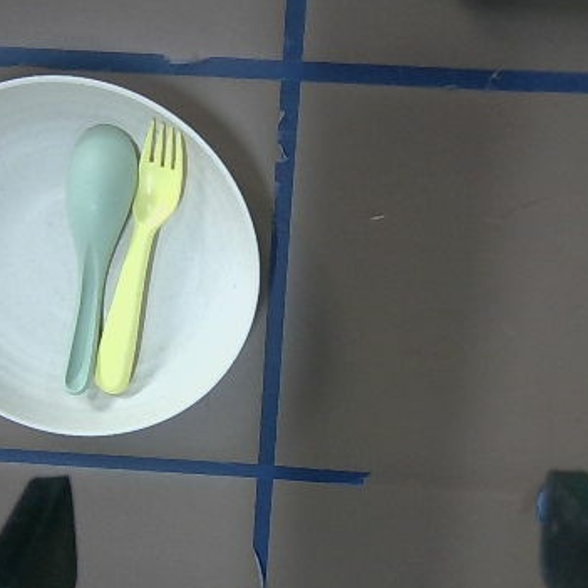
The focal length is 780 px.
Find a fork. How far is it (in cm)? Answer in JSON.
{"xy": [159, 186], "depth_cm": 40.4}
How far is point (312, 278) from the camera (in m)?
0.43
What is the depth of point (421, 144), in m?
0.40
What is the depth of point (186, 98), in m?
0.40
